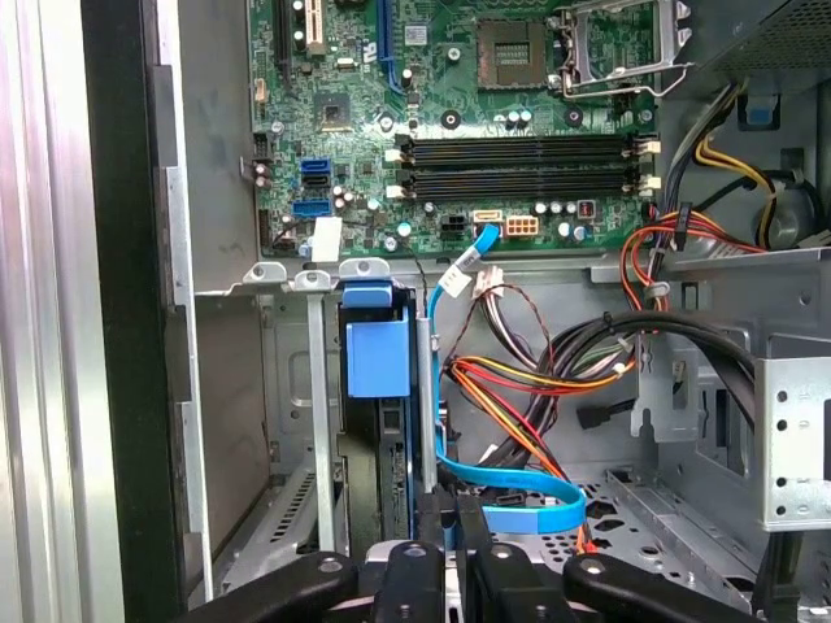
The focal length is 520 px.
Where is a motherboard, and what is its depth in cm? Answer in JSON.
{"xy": [413, 120], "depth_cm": 30.7}
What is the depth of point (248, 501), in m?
0.265
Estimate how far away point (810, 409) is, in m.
0.174
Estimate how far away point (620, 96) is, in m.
0.302
